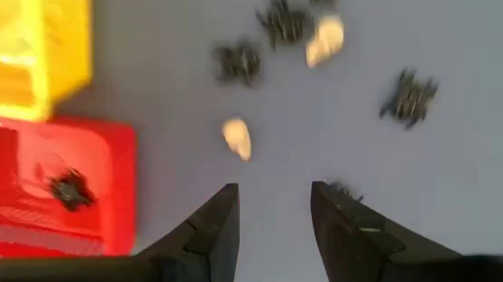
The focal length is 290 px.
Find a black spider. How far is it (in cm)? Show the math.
Position in the image: (69, 189)
Opposite edges: (61, 174), (79, 205)
Size in pixels = sqrt((79 - 61)^2 + (205 - 174)^2) = 36 px
Real size ≈ 2.6 cm
Distance = focal length * real size / size in pixels = 290 * 2.6 / 36 = 20.9 cm
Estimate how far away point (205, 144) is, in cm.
19.2
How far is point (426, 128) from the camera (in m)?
0.17
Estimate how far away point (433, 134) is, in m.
0.17
